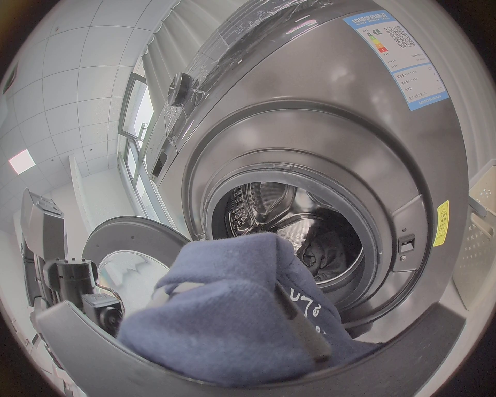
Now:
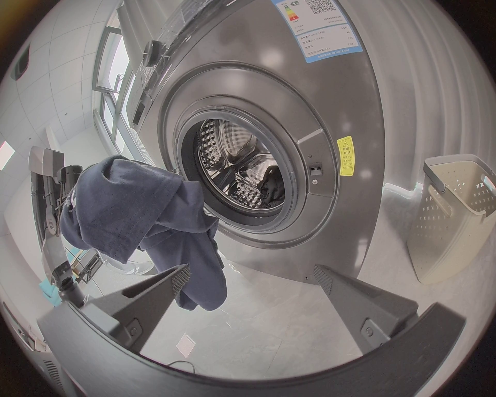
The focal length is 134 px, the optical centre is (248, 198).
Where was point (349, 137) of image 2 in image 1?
[447, 202]
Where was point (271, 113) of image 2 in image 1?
[361, 175]
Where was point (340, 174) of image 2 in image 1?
[433, 244]
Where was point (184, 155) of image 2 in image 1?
[214, 221]
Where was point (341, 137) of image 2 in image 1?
[441, 203]
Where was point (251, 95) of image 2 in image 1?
[333, 150]
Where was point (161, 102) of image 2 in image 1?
[189, 154]
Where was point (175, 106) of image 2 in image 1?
[208, 160]
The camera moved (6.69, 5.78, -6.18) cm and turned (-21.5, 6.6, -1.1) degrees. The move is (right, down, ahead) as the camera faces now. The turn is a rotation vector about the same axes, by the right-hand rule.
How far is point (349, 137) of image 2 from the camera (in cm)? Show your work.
In image 1: (447, 202)
Lens distortion: too large to triangulate
Depth ~ 12.9 cm
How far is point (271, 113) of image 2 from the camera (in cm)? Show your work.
In image 1: (361, 175)
Lens distortion: too large to triangulate
Depth ~ 16.5 cm
